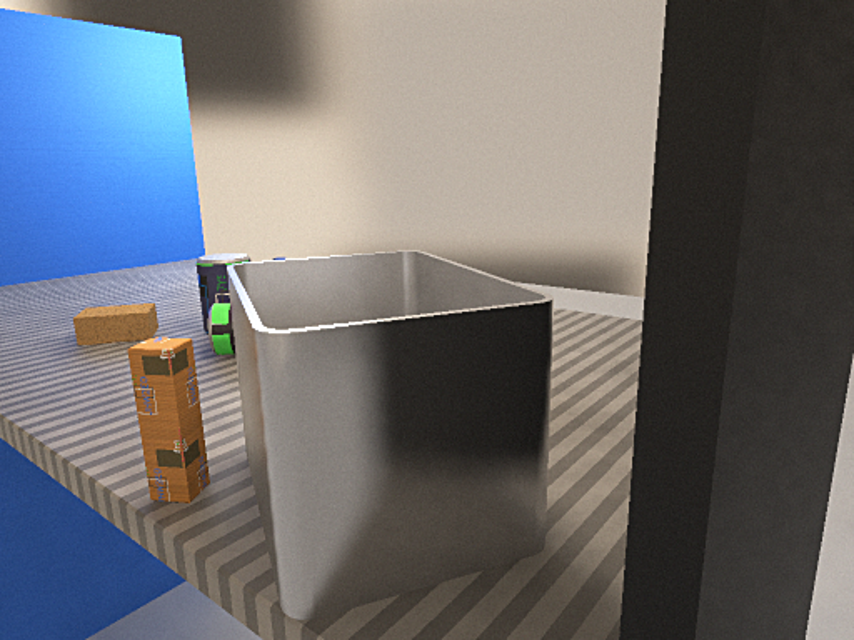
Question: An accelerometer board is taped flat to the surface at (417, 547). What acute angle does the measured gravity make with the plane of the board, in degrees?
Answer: 0°

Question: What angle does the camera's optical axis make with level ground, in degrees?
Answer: 15°

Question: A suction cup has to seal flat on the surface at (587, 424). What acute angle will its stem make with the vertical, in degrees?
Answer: 0°

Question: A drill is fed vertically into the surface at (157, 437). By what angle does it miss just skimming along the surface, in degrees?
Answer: 0°

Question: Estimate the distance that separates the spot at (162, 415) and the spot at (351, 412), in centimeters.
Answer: 18.5 cm

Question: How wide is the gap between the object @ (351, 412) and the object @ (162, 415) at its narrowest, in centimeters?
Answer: 3.0 cm

